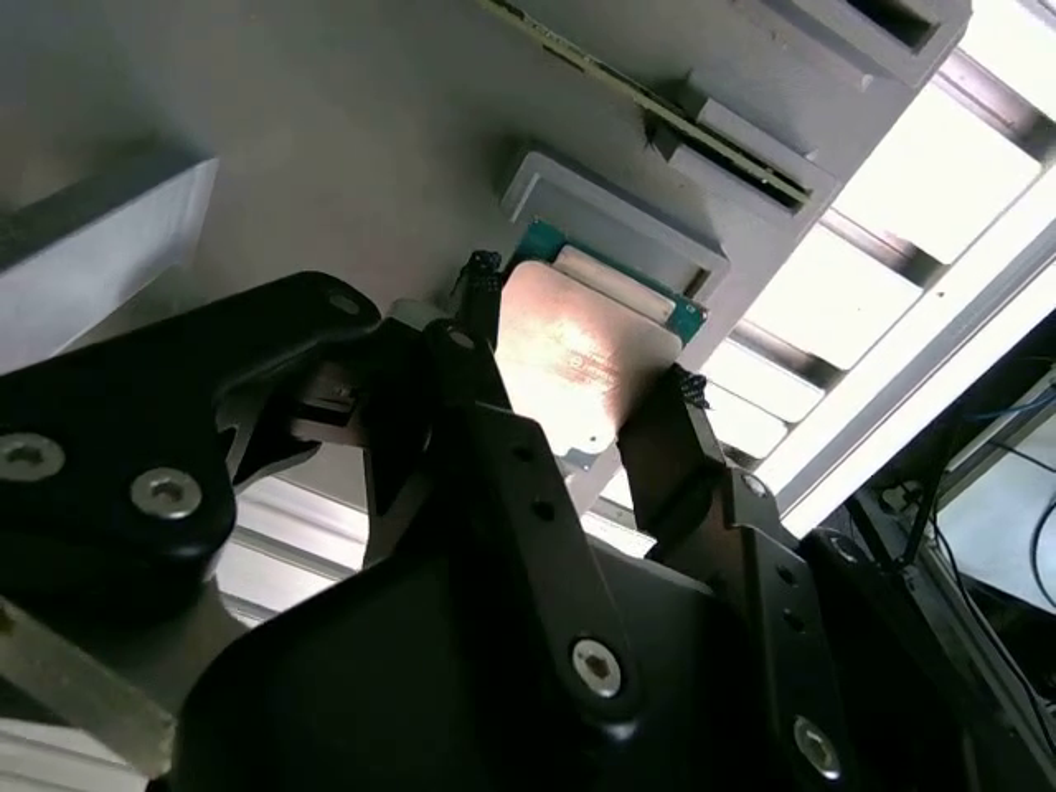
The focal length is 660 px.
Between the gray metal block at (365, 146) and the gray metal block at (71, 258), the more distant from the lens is the gray metal block at (365, 146).
